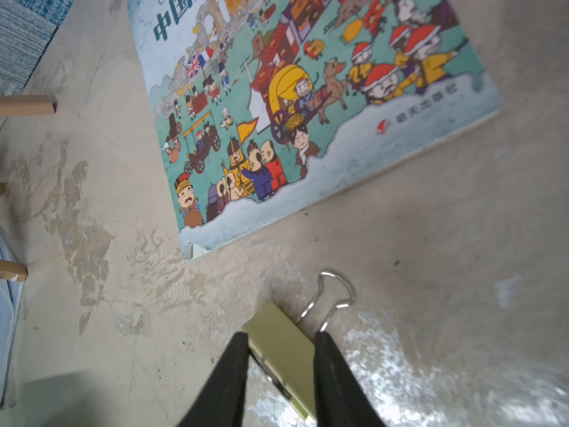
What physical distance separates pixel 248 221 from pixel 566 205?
0.457 feet

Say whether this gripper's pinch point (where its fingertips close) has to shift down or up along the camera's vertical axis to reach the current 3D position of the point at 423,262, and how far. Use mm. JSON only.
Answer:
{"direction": "up", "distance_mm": 29}

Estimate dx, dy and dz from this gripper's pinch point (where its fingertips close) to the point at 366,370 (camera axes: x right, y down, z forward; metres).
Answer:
(0.041, 0.023, 0.025)

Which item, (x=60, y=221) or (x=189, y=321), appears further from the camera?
(x=60, y=221)

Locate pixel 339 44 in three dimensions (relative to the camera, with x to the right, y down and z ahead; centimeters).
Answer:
(2.7, -7.8, 11.9)

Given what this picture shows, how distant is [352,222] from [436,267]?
0.041 m

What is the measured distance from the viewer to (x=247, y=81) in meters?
0.150

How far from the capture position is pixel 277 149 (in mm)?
139

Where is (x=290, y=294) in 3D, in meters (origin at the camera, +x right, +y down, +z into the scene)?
(0.004, 0.044, 0.141)

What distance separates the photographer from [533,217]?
0.094 meters

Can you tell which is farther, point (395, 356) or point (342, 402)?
point (395, 356)

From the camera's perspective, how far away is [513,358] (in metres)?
0.096

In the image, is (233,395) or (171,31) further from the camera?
(171,31)

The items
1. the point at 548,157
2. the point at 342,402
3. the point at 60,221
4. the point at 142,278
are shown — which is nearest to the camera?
the point at 342,402

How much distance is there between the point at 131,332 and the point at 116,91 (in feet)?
0.703

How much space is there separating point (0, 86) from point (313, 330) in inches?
22.22

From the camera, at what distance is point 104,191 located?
0.240 metres

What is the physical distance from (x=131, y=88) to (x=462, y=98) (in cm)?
25.6

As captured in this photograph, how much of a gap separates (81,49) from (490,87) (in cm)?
37.9

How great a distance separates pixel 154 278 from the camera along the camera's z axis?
0.200m

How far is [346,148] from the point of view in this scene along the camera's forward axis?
0.388ft

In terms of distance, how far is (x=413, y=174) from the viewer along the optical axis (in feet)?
0.368

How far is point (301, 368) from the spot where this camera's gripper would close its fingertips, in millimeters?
32

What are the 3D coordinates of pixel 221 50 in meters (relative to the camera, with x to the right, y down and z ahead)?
(-0.043, -0.103, 0.161)

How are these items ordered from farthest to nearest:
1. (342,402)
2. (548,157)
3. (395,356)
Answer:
1. (395,356)
2. (548,157)
3. (342,402)

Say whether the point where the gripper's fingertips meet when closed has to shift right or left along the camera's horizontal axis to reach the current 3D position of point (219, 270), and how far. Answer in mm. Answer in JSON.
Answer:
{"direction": "left", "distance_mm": 45}

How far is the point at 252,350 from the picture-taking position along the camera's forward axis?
0.398 ft
